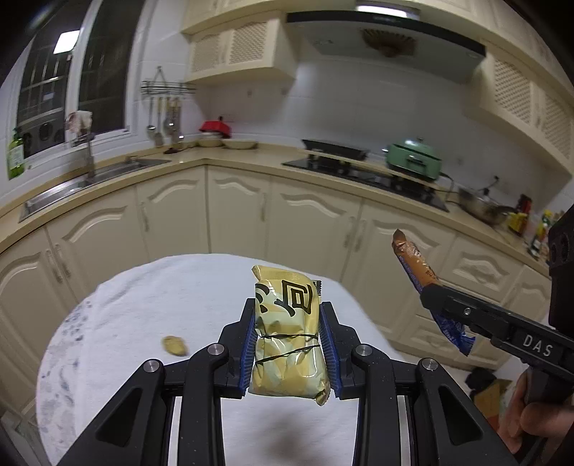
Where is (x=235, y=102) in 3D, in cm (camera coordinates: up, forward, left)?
(109.5, 141.4, 38.9)

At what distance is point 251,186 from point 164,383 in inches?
39.94

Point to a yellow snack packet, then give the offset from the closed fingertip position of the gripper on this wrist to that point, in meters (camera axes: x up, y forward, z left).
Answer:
(287, 337), offset (-0.003, -0.037, 0.000)

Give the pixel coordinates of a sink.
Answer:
(90,179)

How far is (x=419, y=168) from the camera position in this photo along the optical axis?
0.746 metres

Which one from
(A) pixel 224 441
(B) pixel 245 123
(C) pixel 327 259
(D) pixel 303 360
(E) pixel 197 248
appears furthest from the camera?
(B) pixel 245 123

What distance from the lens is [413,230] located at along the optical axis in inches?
30.59

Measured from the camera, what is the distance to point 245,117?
1.443 meters

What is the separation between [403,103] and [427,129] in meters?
0.206

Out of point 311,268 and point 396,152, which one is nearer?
point 396,152

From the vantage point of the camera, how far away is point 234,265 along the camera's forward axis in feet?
1.337

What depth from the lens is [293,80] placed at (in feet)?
3.898

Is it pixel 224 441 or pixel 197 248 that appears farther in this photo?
pixel 197 248

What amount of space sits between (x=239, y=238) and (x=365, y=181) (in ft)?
2.227

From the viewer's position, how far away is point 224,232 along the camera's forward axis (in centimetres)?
120.3

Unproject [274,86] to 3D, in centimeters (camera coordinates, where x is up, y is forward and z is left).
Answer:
(109.6, 125.6, 9.0)

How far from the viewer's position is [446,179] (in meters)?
1.069

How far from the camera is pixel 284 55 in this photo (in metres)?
0.963

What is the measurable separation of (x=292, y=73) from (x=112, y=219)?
1.276 metres

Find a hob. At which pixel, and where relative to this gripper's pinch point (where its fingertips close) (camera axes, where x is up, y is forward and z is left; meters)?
(359,172), offset (0.380, 0.821, -0.320)

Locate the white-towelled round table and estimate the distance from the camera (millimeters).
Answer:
[151,305], 289 millimeters

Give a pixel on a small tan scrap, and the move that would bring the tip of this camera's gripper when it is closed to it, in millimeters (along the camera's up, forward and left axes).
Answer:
(175,346), offset (-83, 108, 137)
